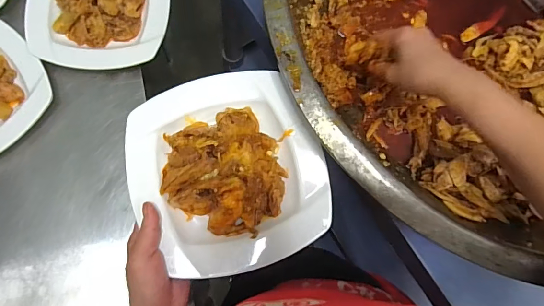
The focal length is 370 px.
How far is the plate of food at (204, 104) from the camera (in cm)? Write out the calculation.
Edge pixels: (125, 173), (328, 173)
Physical size ~ 21.3 cm
Size in the image = 328 - 125 = 203 px
Distance = focal length * physical size / size in the image = 370 * 21.3 / 203 = 38.8 cm
